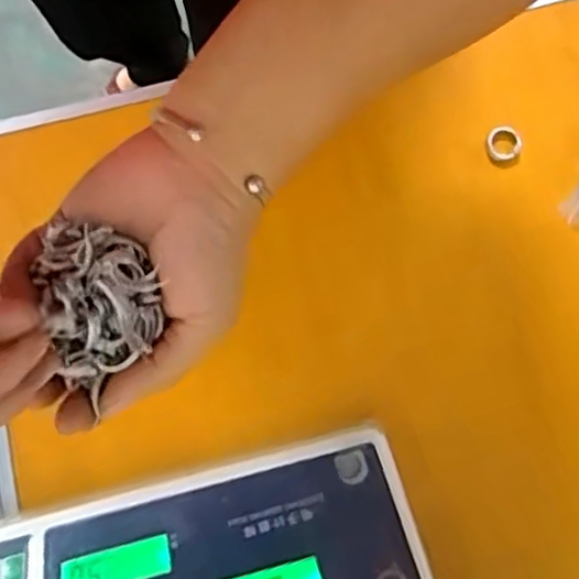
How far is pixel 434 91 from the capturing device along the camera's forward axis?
472 millimetres

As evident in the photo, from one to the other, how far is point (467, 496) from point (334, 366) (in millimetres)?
110

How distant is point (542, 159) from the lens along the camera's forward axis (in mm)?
473

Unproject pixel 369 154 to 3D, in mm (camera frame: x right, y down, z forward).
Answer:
(51, -88, 467)

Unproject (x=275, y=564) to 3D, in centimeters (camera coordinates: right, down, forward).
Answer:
(-0.7, 13.7, 39.2)

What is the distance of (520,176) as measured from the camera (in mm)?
474

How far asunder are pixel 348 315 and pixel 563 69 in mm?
218

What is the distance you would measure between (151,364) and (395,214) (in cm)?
23.5

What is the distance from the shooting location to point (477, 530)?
17.95 inches

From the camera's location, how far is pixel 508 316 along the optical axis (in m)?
0.472

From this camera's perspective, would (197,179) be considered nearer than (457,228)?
Yes

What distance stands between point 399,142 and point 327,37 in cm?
21.7

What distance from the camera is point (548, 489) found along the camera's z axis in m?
0.457

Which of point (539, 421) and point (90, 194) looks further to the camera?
point (539, 421)

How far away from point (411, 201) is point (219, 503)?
216 millimetres

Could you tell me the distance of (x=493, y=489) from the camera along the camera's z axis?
458mm

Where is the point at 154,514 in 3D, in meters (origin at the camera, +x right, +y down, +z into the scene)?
(-0.074, 0.120, 0.416)

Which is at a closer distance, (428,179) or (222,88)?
(222,88)

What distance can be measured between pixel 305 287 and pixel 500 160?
0.497 feet

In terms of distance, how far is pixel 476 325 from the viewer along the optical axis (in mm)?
472

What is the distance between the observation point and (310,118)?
0.271 meters
